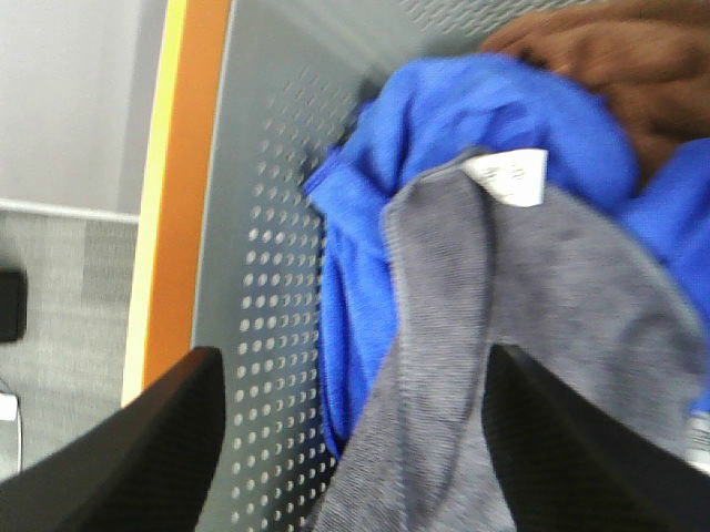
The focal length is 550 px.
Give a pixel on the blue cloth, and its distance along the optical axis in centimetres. (467, 122), 26.8 cm
